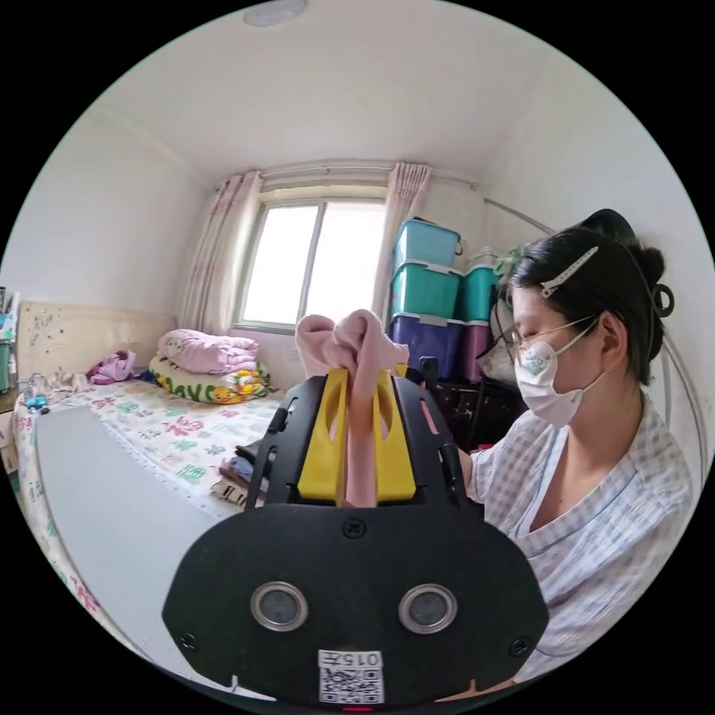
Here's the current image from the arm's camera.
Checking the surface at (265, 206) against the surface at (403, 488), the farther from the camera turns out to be the surface at (265, 206).
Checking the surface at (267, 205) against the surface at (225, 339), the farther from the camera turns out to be the surface at (267, 205).
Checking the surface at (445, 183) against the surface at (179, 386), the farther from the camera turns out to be the surface at (445, 183).
